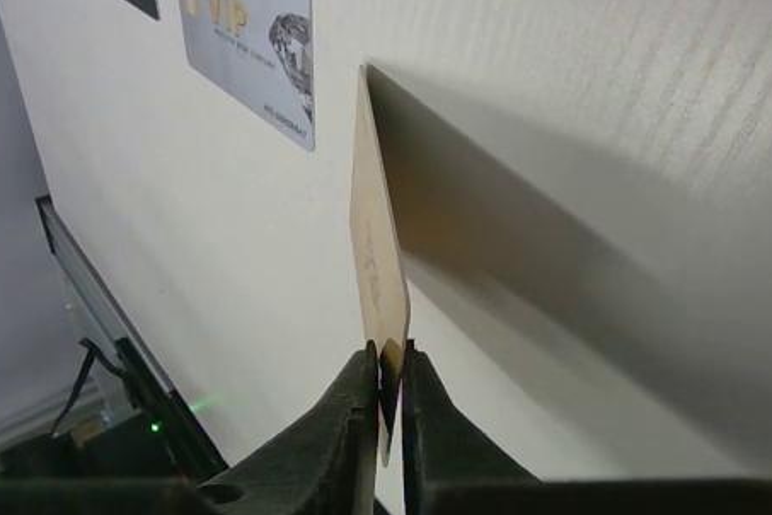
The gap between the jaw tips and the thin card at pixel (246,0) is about 128 millimetres.
